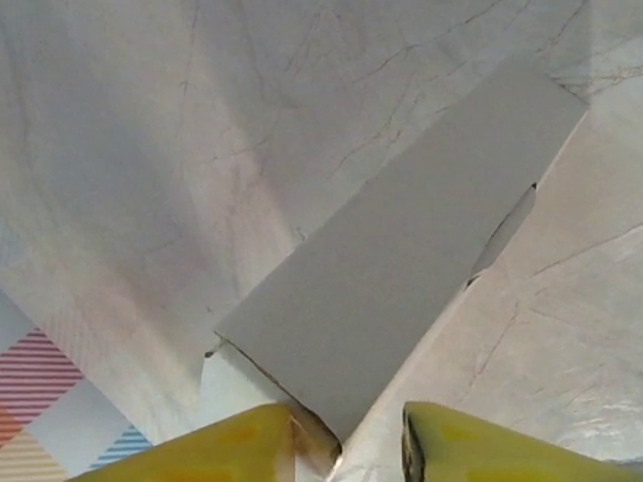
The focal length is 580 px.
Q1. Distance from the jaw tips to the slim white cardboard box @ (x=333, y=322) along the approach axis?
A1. 11 millimeters

